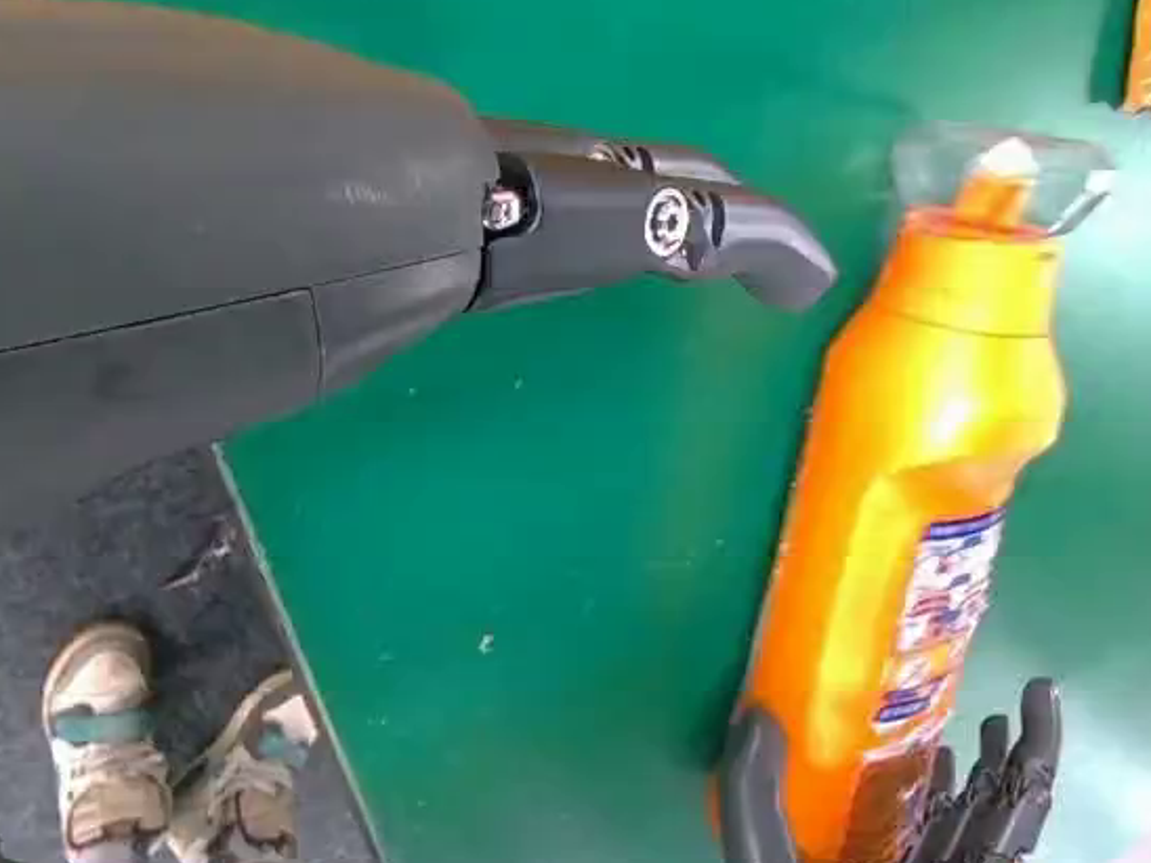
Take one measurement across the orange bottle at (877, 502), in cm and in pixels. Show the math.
True size ≈ 7.0 cm
Endpoints: (796, 481), (999, 534)
Size in the image = sqrt((999 - 796)^2 + (534 - 481)^2) = 210 px
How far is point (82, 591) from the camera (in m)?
0.979
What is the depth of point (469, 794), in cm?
31.5
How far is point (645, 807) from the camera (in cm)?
37.8
